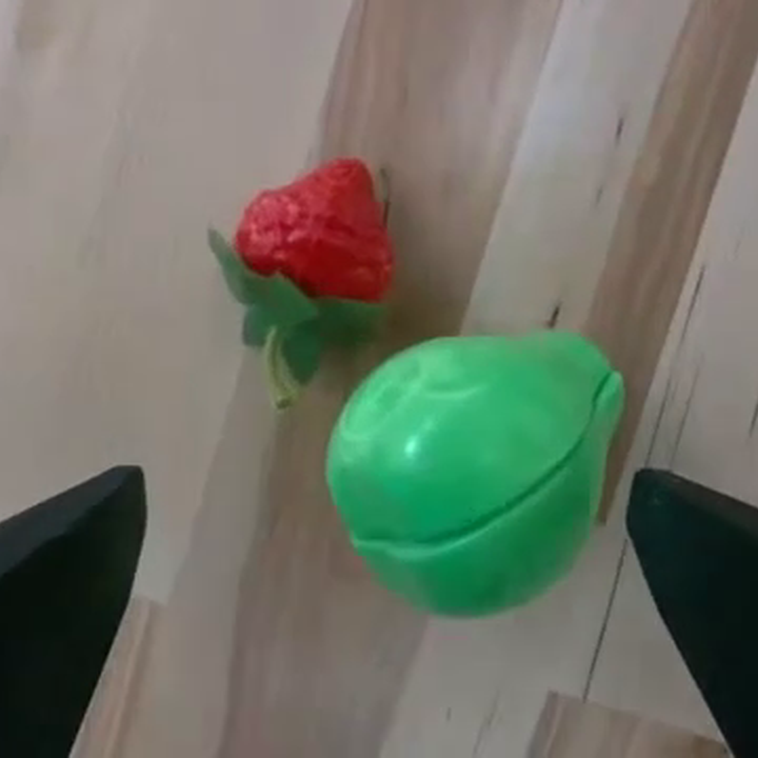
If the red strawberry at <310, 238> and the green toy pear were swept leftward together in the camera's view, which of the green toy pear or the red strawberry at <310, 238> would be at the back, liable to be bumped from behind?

the green toy pear

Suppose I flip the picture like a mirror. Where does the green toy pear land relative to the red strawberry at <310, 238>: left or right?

left

